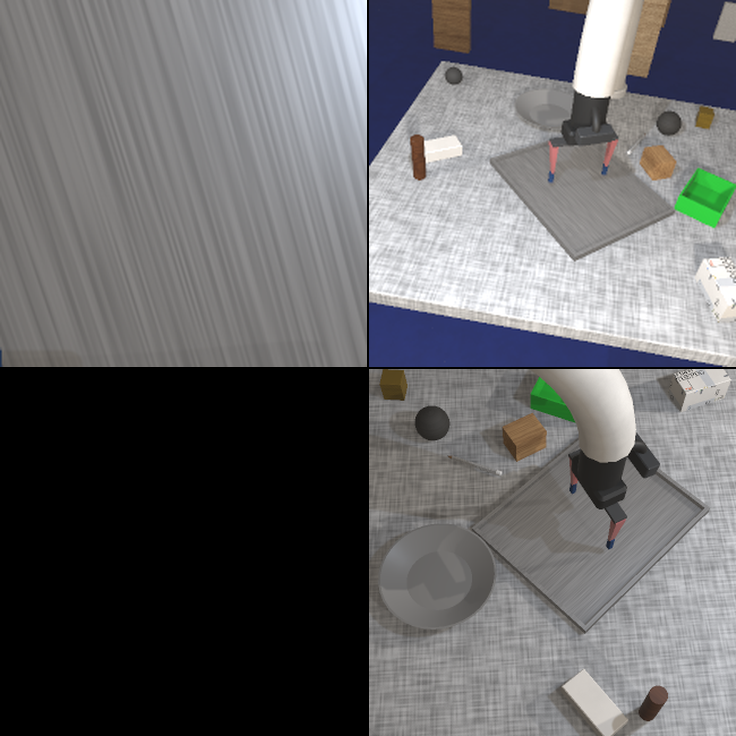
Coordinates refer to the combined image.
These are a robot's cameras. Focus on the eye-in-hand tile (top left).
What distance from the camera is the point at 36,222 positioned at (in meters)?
0.15

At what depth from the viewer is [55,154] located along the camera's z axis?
153mm

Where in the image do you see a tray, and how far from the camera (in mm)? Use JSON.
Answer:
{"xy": [184, 192], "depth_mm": 149}

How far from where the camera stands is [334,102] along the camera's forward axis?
141 millimetres

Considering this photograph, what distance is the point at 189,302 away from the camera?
151 mm

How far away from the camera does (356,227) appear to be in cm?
14.3

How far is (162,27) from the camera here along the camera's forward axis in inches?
5.77

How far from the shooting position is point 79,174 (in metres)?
0.15

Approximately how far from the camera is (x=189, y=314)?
5.94 inches
